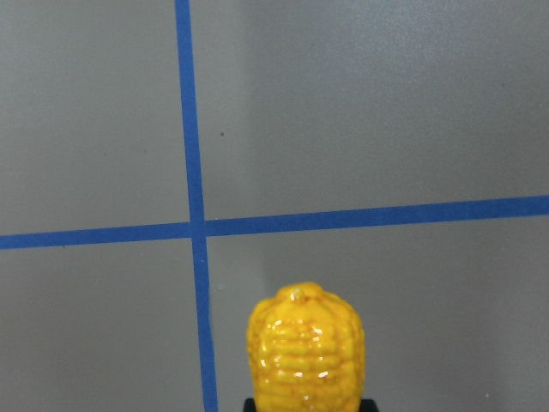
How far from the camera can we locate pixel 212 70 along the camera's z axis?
0.819 ft

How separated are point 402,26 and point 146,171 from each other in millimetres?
181

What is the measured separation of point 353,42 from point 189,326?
0.204 metres

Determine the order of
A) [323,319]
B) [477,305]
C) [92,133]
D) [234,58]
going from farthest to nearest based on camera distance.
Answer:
1. [92,133]
2. [234,58]
3. [477,305]
4. [323,319]

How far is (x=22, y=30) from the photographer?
11.15 inches

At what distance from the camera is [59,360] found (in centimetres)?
28.5

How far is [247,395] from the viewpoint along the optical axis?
252 millimetres

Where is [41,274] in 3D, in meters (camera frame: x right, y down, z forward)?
(-0.168, 0.050, 0.285)

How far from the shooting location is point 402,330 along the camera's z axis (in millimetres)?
229

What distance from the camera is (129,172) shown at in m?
0.266

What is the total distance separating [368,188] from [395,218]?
23mm

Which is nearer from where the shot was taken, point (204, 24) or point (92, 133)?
point (204, 24)

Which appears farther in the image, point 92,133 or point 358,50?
point 92,133

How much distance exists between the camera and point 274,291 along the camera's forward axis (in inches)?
9.63

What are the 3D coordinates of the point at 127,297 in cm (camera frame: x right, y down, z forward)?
(-10.0, 6.3, 26.9)

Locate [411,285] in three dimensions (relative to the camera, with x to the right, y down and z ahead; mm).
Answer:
(78, 46, 227)

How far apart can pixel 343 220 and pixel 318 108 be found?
0.068m

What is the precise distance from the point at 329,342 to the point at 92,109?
0.741 feet

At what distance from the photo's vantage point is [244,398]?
0.829 feet

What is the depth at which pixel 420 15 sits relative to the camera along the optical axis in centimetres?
22.1

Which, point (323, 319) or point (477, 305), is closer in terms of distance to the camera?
point (323, 319)

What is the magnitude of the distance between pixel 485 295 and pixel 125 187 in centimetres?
23.1

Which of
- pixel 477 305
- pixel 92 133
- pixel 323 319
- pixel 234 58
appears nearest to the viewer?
pixel 323 319
